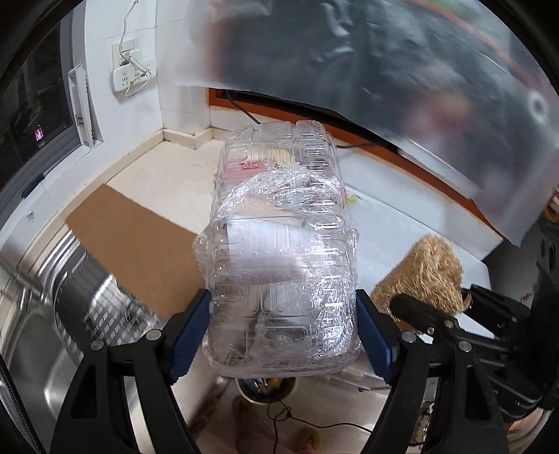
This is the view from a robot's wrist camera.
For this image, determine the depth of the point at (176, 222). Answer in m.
0.405 m.
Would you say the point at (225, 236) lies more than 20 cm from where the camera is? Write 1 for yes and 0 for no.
0
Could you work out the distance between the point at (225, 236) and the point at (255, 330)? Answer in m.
0.051 m.
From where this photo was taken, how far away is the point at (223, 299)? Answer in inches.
4.1 in.
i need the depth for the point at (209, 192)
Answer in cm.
47.0 cm.
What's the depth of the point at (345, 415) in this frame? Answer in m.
0.750 m.
